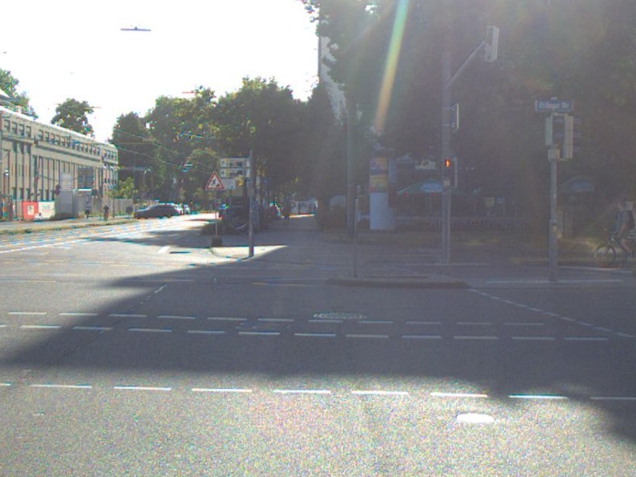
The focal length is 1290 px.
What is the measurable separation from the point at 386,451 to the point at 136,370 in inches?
181

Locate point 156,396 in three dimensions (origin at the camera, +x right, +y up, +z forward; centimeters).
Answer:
(-135, -125, 1082)

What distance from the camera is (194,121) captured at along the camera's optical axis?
258 ft

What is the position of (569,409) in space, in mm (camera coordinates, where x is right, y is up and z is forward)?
(2059, -1335, 10566)

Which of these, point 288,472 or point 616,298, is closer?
point 288,472

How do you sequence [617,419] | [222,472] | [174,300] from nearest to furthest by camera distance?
[222,472]
[617,419]
[174,300]

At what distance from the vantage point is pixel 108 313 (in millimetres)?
18539

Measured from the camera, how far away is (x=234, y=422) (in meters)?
9.59

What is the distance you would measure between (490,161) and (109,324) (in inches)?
1295

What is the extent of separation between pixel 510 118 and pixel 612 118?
5284 millimetres

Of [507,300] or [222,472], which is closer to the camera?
[222,472]

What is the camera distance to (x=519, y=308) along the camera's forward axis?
790 inches

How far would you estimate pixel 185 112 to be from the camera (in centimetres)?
7865

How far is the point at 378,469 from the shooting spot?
805 cm

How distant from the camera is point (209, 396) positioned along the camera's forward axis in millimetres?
10966

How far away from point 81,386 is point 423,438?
3598mm

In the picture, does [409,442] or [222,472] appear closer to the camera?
[222,472]

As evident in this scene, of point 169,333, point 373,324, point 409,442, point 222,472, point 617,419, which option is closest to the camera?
point 222,472

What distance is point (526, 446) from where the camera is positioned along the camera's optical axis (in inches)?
350

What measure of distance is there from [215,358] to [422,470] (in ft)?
20.0

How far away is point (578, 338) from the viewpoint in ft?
53.0

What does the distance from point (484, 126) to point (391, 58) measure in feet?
13.9

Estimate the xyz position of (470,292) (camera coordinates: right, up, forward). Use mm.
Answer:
(2721, -917, 22991)
